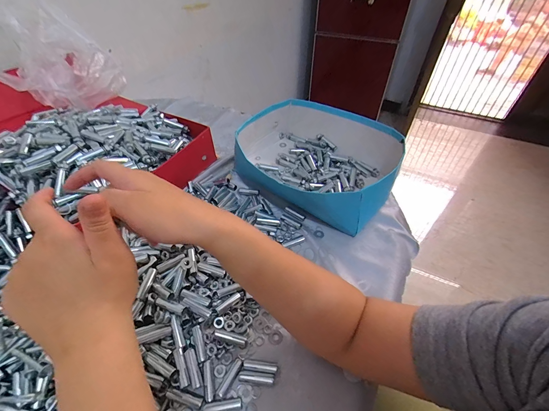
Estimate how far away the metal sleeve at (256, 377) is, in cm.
29.6
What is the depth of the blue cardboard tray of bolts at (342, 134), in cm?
51.9
